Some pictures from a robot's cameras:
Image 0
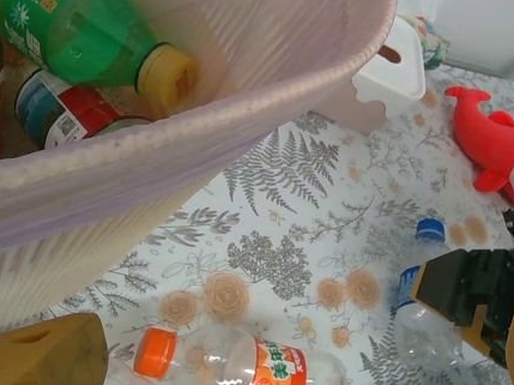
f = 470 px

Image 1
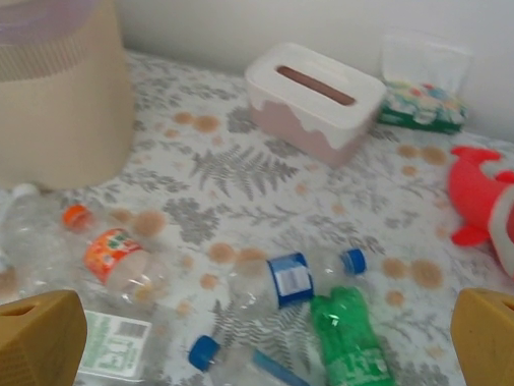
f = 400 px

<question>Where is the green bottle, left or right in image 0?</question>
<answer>left</answer>
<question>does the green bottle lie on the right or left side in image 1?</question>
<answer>right</answer>
